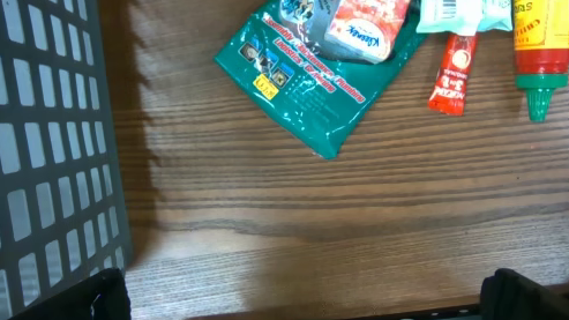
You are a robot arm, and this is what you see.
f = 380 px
(1) the depth at the surface at (208, 127)?
[a] 6.6 in
[b] 14.3 in
Solution: [b] 14.3 in
(2) Quick sanity check: the surface at (308, 16) more than 30 in out from the camera?
[a] Yes
[b] No
Solution: [b] No
(3) Give the 3D distance separating the surface at (454, 90) and the surface at (290, 175).
[a] 6.8 in
[b] 11.1 in
[c] 18.3 in
[d] 4.1 in
Solution: [a] 6.8 in
(4) How far is the surface at (290, 175) from me, looking through this camera?
[a] 30.4 in
[b] 64.3 in
[c] 136.2 in
[d] 14.4 in
Solution: [d] 14.4 in
(5) camera to the surface at (421, 302) distance pls
[a] 7.2 in
[b] 14.6 in
Solution: [b] 14.6 in
